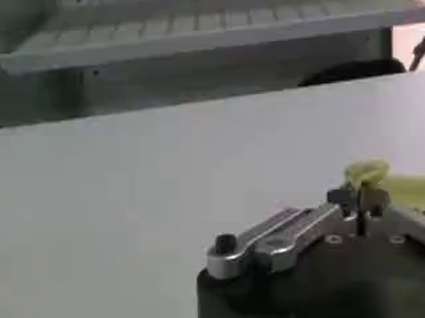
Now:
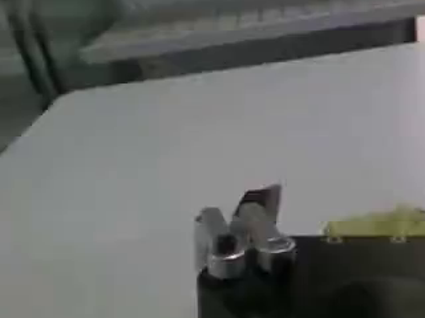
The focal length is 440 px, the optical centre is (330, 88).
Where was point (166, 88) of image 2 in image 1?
[99, 130]
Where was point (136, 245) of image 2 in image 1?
out of view
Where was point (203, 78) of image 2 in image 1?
[150, 116]
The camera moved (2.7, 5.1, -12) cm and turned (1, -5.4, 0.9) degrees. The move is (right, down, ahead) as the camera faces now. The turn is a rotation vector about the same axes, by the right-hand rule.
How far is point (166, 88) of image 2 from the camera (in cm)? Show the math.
Same point in image 1: (99, 130)
Lens distortion: small
With the camera's turn undone = (99, 130) rotated by (-1, 5.4, -0.9) degrees = (150, 139)
Parallax in y = 139 - 88 = 51 px
Pixels from centre = 139 - 88 = 51 px
Depth = (focal length · move down - pixels from centre · move ahead) / parallax = (440 · 5.1 - 51 · (-12)) / 51 = (2244 - (-612)) / 51 = 2856 / 51 = 56.0 cm
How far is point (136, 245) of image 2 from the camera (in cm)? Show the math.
Same point in image 1: out of view, so can't triangulate
Depth ≈ 29.3 cm
